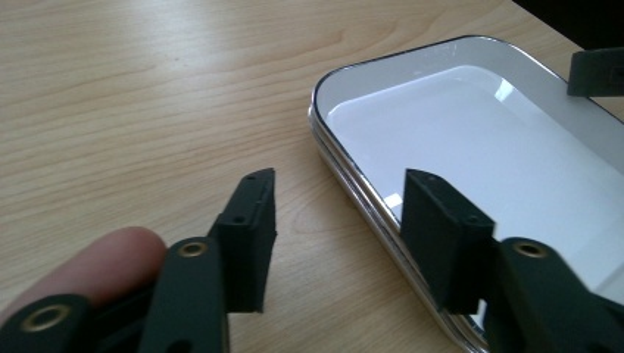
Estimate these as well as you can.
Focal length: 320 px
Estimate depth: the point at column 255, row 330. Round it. Roughly 12 cm.
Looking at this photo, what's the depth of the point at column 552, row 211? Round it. Roughly 17 cm.
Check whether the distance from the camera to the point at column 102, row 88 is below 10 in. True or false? True.
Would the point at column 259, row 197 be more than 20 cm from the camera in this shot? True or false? False.
